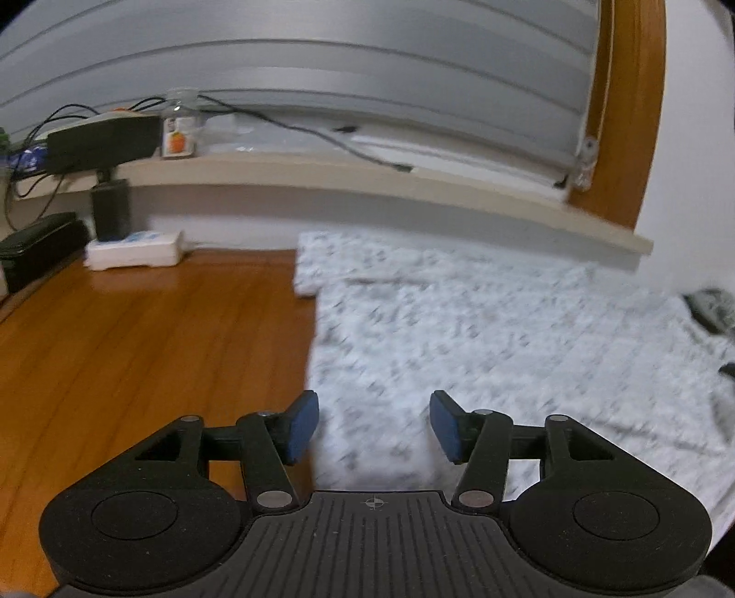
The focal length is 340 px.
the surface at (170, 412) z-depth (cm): 17.1
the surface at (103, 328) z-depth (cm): 22.0
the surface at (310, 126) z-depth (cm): 41.2
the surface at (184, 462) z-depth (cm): 6.6
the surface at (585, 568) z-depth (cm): 3.5
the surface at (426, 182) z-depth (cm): 35.6
